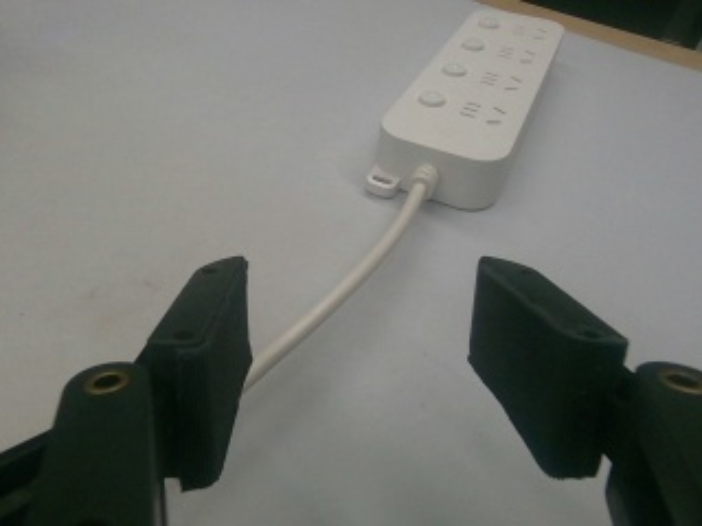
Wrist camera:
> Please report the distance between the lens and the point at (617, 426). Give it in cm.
approximately 7.2 cm
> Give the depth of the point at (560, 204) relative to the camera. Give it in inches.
approximately 10.2 in
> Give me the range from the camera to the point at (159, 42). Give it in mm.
approximately 370 mm
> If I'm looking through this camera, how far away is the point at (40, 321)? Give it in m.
approximately 0.185 m
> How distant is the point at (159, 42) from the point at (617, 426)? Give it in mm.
approximately 408 mm
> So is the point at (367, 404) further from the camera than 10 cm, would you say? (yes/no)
yes
